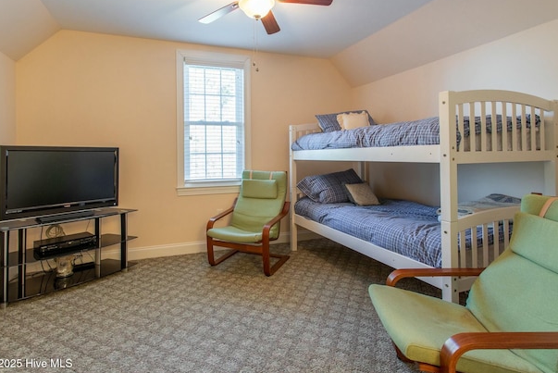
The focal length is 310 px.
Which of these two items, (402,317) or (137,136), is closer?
(402,317)

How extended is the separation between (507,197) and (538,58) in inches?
42.3

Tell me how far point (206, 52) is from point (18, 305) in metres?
3.06

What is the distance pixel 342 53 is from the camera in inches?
159

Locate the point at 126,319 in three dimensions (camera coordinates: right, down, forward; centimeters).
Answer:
(-107, 94, 224)

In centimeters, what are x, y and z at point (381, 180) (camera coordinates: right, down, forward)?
(137, -8, 417)

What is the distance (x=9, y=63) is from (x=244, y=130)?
235cm

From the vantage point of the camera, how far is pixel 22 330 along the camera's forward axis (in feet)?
6.90

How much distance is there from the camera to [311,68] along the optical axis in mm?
4303

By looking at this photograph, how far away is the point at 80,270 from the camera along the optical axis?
314cm

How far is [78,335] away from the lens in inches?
80.5

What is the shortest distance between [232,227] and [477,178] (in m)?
2.54

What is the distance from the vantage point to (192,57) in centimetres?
371

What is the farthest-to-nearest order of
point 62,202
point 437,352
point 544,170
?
point 62,202, point 544,170, point 437,352

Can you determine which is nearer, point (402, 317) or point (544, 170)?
point (402, 317)

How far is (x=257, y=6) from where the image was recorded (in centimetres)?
207

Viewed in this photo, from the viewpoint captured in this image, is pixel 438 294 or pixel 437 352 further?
pixel 438 294

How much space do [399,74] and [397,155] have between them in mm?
1977

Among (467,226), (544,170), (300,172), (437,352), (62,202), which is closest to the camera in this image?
(437,352)

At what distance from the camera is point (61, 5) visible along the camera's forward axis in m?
2.73

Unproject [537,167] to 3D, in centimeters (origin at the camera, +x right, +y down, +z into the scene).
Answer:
(200, -14, 241)

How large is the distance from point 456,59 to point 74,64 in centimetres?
385

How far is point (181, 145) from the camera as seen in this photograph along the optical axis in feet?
12.2
